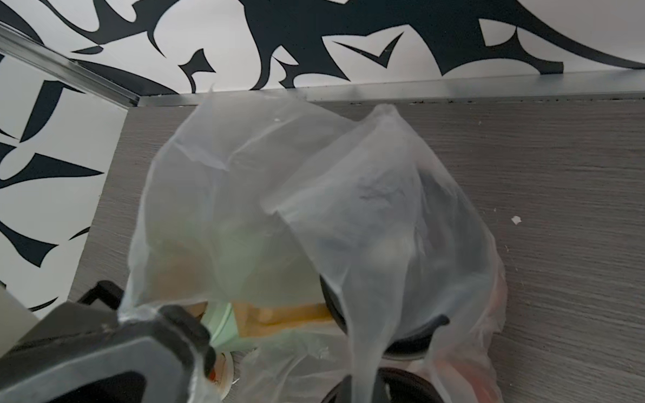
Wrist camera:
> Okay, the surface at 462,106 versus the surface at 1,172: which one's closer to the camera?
the surface at 462,106
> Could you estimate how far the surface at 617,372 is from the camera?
24.6 cm
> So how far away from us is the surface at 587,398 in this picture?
25.4 cm
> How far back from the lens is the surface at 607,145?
28.0 cm
